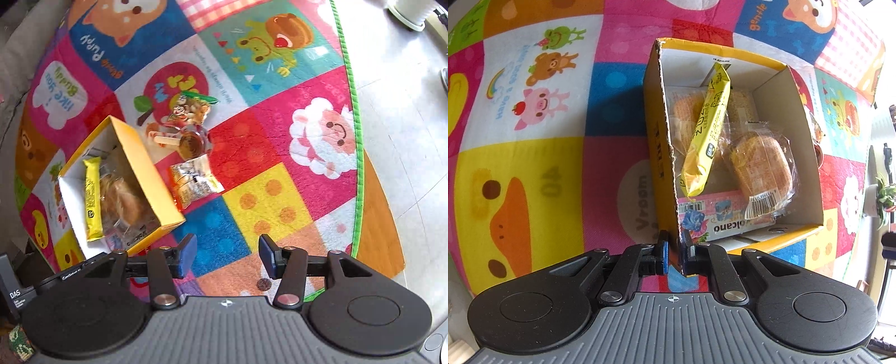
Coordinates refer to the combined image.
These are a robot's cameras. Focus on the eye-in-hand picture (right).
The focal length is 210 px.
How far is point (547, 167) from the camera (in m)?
0.183
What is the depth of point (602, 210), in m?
0.193
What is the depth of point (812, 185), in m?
0.185
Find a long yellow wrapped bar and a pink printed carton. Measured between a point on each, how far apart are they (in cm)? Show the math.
Long yellow wrapped bar: pixel (707, 131), depth ≈ 16.3 cm
Pink printed carton: pixel (724, 214), depth ≈ 19.9 cm
Gap in the image plane ≈ 7.5 cm
Depth gap = 19.9 - 16.3 = 3.6 cm
Distance = √(gap in the image plane² + depth gap²) = √(7.5² + 3.6²) = 8.3 cm
